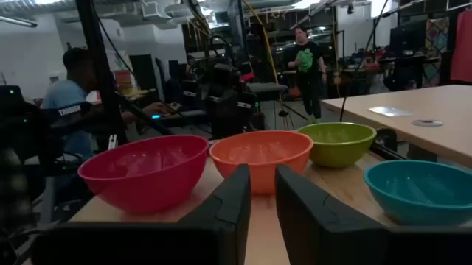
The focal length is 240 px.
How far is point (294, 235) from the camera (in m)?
0.08
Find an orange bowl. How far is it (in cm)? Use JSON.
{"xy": [262, 149], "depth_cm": 59.4}
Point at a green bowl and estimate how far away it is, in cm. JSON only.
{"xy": [328, 133], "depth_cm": 65.9}
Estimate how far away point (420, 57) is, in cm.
427.4
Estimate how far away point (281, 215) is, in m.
0.09
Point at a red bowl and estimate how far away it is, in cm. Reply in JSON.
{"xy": [141, 176], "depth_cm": 36.8}
